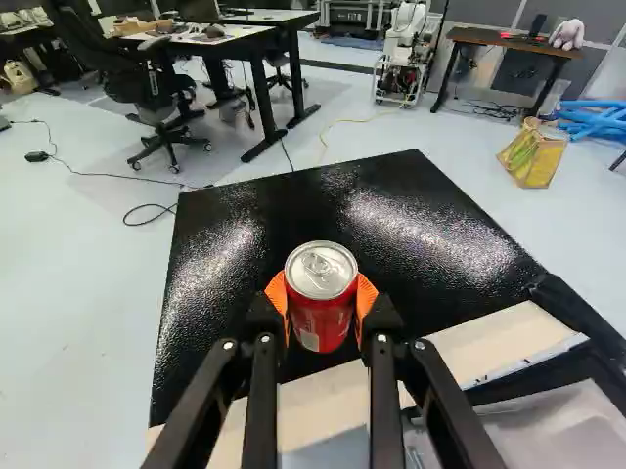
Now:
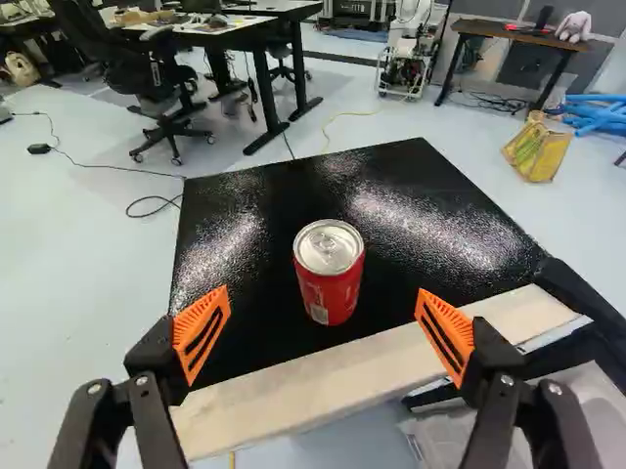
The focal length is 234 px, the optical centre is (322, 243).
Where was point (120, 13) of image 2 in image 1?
[119, 22]
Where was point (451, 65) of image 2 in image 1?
[446, 73]
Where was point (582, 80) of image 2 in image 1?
[576, 86]
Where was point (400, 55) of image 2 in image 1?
[396, 63]
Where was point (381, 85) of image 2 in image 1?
[378, 92]
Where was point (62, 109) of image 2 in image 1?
[60, 117]
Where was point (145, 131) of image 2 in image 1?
[143, 139]
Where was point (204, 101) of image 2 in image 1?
[203, 108]
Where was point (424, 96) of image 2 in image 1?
[419, 103]
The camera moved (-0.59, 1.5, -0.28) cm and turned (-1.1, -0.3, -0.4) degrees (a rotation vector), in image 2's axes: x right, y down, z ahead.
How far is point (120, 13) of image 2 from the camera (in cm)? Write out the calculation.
Same point in image 1: (119, 22)
Lens distortion: too large to triangulate
Depth ≈ 169.7 cm
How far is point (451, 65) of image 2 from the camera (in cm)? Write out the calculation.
Same point in image 1: (446, 73)
Lens distortion: small
With the camera's turn undone = (446, 73) rotated by (1.1, 0.3, 0.4) degrees = (451, 66)
Parallax in y = 66 - 65 = 1 px, too small to triangulate
Depth ≈ 237.1 cm
